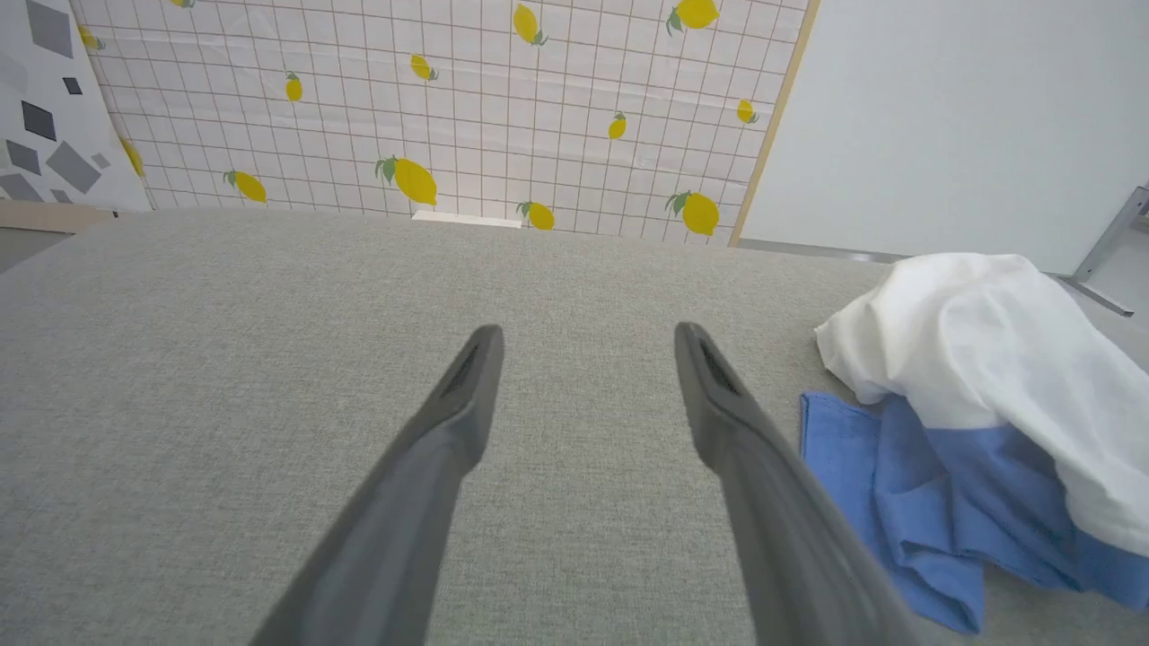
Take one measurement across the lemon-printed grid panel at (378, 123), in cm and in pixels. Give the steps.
Physical size ≈ 125.2 cm
Edges: (114, 123), (770, 123)
Apparent size = 770 − 114 = 656 px
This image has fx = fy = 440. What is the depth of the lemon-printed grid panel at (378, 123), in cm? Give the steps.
Distance from the camera = focal length × physical size ÷ apparent size = 440 × 125.2 ÷ 656 = 84.0 cm
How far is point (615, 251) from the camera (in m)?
0.39
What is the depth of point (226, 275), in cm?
29.3
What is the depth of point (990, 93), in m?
0.94
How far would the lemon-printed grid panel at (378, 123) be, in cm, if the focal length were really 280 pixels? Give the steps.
Distance from the camera = focal length × physical size ÷ apparent size = 280 × 125.2 ÷ 656 = 53.4 cm
